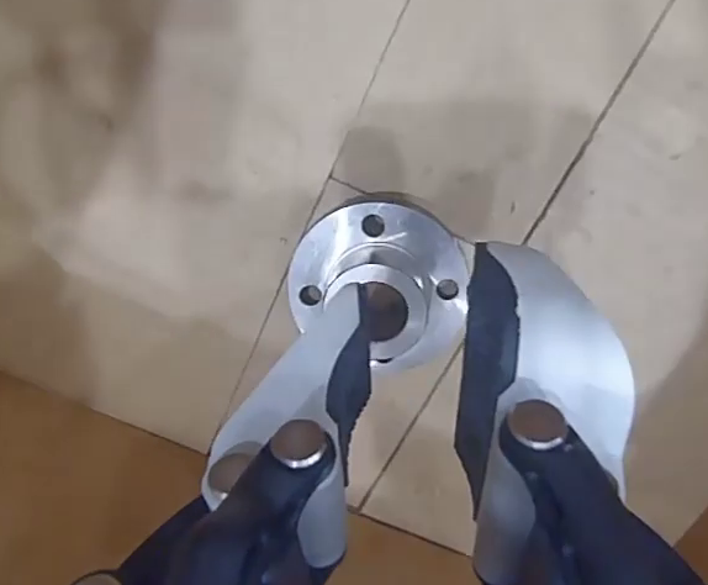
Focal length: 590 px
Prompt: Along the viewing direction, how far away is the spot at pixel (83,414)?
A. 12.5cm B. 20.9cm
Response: B

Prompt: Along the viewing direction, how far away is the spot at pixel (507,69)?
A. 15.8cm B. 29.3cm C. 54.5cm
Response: A

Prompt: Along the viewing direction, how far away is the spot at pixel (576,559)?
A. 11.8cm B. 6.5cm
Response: B

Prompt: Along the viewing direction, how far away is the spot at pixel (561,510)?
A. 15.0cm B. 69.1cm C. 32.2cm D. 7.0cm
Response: D

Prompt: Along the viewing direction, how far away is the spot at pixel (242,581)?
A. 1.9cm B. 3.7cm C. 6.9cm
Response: C

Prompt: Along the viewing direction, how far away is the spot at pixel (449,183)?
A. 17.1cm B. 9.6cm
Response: A

